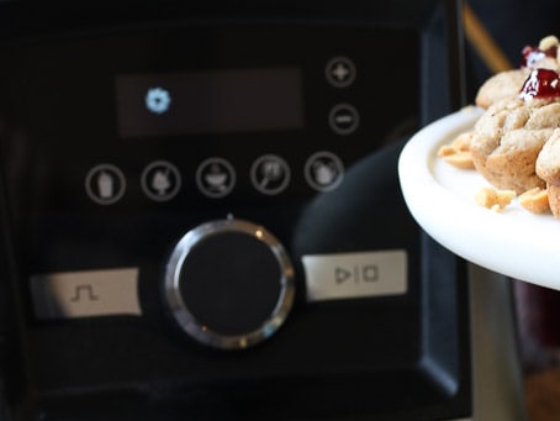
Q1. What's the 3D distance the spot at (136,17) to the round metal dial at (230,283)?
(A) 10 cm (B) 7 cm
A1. A

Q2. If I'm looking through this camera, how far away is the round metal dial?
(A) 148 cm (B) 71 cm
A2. B

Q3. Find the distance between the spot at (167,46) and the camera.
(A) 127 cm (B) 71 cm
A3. B

